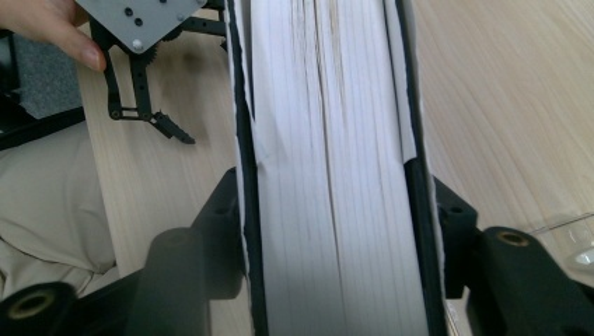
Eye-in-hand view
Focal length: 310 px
Input: What distance separates the point at (328, 311) from the camera? Answer in centimetres. Leave out the unit.
Output: 6.8
Input: So how far away from us is the point at (93, 59) in this picture? Answer in centimetres. Leave out the unit.
Output: 22.1
Input: In terms of depth, which comes first from the camera: the point at (70, 112) or the point at (587, 247)?
Output: point at (587, 247)
